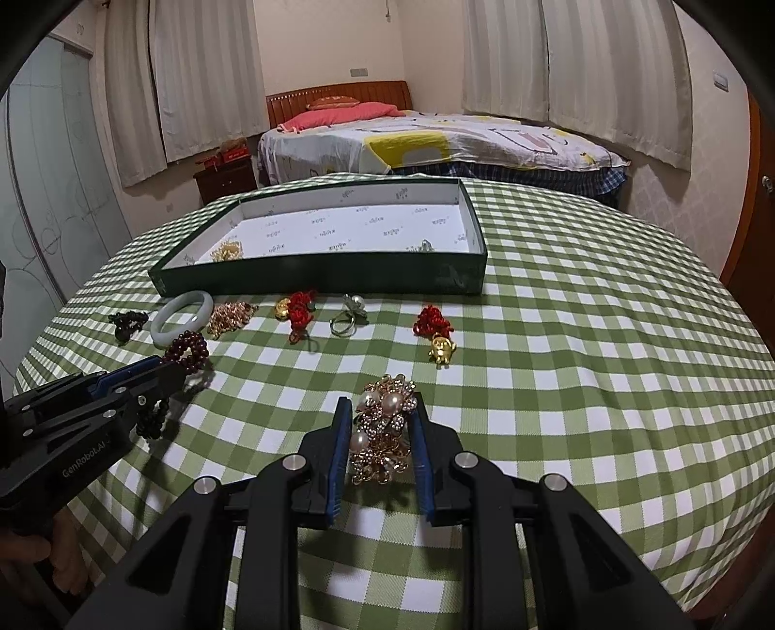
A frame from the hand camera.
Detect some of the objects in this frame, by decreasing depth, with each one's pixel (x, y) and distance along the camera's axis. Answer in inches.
- wooden nightstand: [237, 176]; 71.6 in
- red pillow: [368, 111]; 70.7 in
- red pillow: [333, 102]; 70.1 in
- bed: [491, 148]; 26.3 in
- green shallow box: [412, 235]; 11.5 in
- gold jewelry piece: [227, 250]; 11.4 in
- black bead bracelet: [126, 323]; 8.7 in
- gold jewelry piece: [281, 307]; 8.5 in
- gold jewelry piece: [225, 317]; 8.3 in
- red cord gold charm: [300, 305]; 8.2 in
- pale jade bangle: [160, 339]; 7.9 in
- silver pearl ring: [343, 324]; 7.9 in
- red cord gold charm: [430, 323]; 7.0 in
- gold jewelry piece: [442, 348]; 6.7 in
- gold jewelry piece: [379, 448]; 4.2 in

